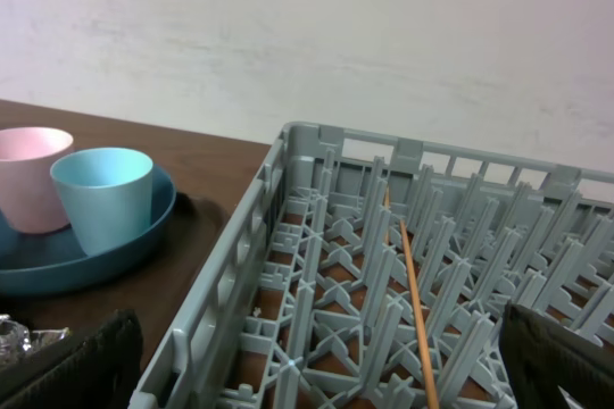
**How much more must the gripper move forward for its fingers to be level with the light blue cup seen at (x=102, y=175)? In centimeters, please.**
About 24.3cm

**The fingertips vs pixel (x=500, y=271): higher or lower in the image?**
Lower

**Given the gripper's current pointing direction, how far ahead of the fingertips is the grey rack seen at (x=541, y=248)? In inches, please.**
About 11.6in

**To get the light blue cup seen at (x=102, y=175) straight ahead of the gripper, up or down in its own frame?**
Down

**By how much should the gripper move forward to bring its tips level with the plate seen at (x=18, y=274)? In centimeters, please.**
About 13.3cm

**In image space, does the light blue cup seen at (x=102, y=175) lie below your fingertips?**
No

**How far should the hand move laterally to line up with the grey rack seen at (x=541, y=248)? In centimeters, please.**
26.4cm to the right

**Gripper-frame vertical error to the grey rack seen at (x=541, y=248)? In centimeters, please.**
15.4cm down

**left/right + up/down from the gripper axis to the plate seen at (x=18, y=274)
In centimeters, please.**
20.1cm to the left, 7.7cm down

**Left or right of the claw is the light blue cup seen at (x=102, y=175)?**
Left

